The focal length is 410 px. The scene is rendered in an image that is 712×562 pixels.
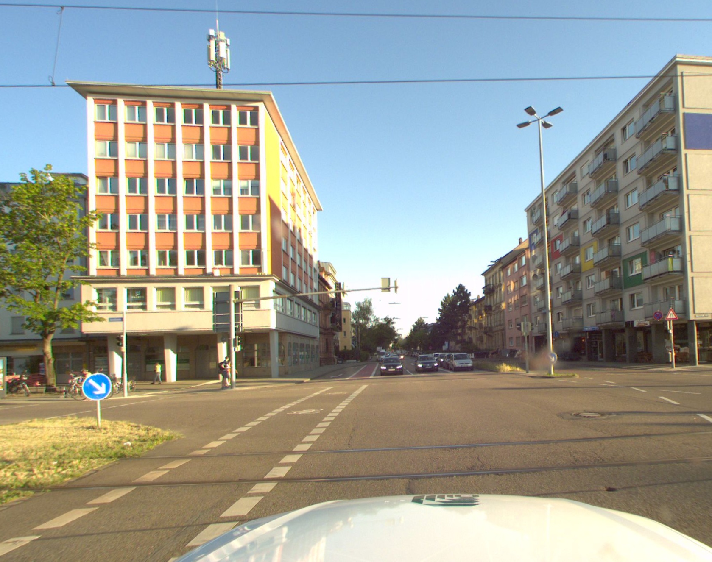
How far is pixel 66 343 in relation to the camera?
42068mm

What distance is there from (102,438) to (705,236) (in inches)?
1296

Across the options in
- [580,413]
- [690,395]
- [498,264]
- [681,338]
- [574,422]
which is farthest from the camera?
[498,264]

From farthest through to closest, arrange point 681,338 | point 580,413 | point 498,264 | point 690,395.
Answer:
point 498,264
point 681,338
point 690,395
point 580,413

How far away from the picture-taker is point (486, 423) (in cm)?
724

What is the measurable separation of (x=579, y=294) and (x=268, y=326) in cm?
3009

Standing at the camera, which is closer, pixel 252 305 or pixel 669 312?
pixel 669 312

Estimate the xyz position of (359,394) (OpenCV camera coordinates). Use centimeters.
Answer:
(15, 374, 1366)

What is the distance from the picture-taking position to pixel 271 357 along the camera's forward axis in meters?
36.3

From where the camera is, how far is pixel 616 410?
290 inches

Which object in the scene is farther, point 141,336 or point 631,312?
point 141,336

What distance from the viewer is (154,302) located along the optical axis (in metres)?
35.4

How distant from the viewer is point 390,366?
31.4 metres

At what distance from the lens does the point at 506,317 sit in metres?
65.3

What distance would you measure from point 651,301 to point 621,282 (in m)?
5.67

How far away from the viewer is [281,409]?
1096cm

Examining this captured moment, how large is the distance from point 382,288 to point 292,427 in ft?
62.2

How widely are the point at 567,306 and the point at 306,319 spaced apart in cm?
3070

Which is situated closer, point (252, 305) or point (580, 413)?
point (580, 413)

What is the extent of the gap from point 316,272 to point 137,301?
94.4 feet

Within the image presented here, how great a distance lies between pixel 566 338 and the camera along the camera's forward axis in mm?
42074

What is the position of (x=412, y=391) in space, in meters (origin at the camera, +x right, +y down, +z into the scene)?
(1.88, 3.62, 13.24)

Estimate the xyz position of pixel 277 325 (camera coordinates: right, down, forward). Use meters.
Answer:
(-6.41, 3.89, 37.11)
